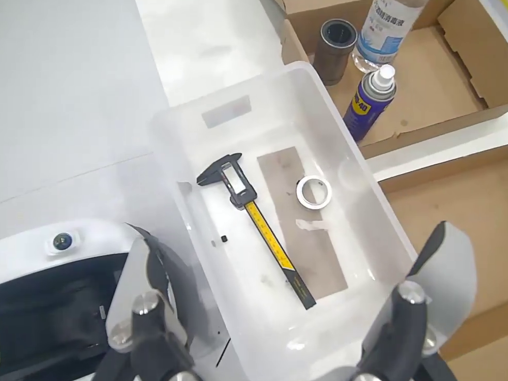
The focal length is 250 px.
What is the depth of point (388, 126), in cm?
37.8
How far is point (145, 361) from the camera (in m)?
0.07
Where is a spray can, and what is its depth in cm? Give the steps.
Pixel: (375, 91)
Edges: (356, 91), (383, 111)
Span in pixels = √((383 − 356)² + (111 − 91)²) = 34 px
Real span ≈ 4.0 cm
Distance = focal length × real span ÷ span in pixels = 250 × 4.0 ÷ 34 = 29.4 cm
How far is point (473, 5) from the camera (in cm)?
36.0
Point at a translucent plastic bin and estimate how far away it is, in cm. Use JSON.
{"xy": [283, 330], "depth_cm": 31.6}
